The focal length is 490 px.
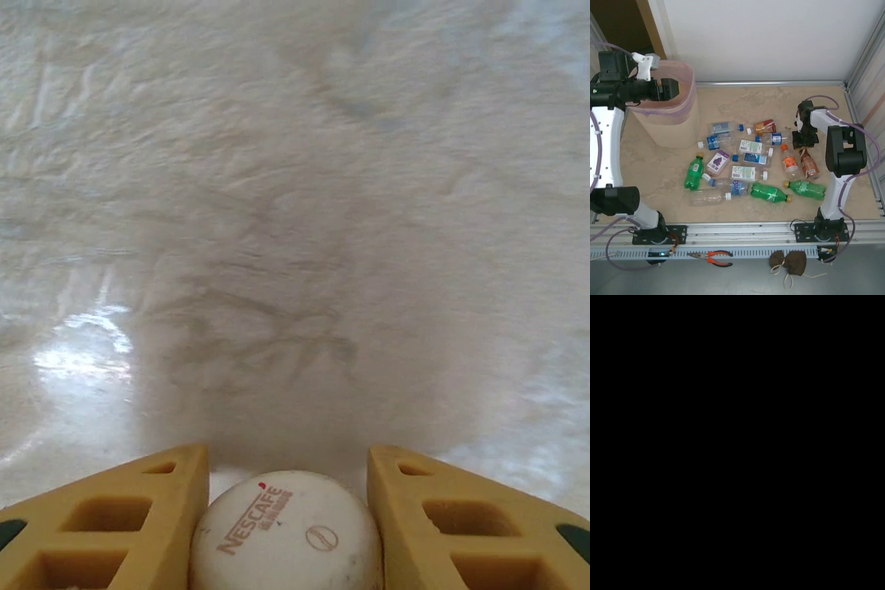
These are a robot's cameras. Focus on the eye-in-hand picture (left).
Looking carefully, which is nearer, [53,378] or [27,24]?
[27,24]

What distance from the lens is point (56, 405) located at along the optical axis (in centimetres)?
9.1

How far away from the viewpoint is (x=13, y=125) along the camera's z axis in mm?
70

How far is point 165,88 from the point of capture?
0.068 m

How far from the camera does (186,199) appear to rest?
2.95 inches

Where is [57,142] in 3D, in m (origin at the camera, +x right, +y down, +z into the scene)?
(-0.036, -0.023, 0.071)

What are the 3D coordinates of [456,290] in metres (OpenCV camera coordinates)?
(0.027, -0.001, 0.082)

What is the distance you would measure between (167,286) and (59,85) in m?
0.034

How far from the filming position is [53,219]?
0.249ft

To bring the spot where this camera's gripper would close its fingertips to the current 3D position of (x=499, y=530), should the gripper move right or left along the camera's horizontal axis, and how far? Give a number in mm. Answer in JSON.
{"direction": "right", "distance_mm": 31}

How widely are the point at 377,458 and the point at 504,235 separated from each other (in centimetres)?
4.3

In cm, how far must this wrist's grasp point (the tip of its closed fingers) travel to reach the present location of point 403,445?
2.3

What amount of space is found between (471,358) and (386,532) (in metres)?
0.033

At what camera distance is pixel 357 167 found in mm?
73

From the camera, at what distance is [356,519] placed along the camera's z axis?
0.076m

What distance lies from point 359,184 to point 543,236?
31 mm

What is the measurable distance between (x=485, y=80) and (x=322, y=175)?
0.086 feet

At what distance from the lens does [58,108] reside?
0.069m

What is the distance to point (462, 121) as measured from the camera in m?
0.071

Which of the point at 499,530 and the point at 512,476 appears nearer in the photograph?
the point at 499,530

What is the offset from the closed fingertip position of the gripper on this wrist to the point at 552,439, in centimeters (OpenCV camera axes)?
(5.1, -0.5, 0.2)

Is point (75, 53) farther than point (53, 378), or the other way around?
point (53, 378)

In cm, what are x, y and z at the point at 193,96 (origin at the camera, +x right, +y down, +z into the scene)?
(-1.5, -2.8, 6.9)
